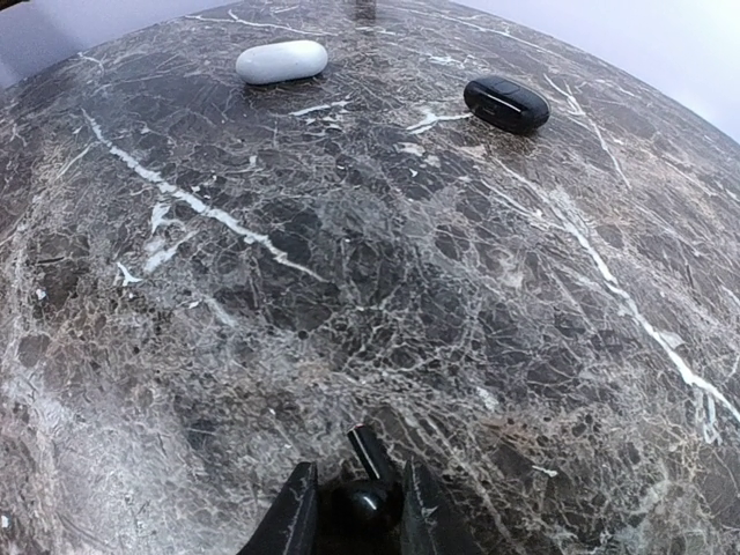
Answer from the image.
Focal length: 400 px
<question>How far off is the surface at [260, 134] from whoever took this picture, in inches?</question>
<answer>Around 8.2 inches.</answer>
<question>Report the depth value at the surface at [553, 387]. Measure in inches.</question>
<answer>Looks like 4.6 inches.</answer>
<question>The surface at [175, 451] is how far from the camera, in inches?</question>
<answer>It's about 4.0 inches away.</answer>
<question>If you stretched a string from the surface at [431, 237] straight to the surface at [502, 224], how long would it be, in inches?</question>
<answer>Around 1.4 inches, point to point.</answer>
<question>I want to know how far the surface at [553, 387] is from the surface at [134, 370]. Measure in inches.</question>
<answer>approx 5.5 inches</answer>
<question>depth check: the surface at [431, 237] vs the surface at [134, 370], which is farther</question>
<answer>The surface at [431, 237], by depth.</answer>
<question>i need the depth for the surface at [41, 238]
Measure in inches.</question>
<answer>About 6.1 inches from the camera.</answer>
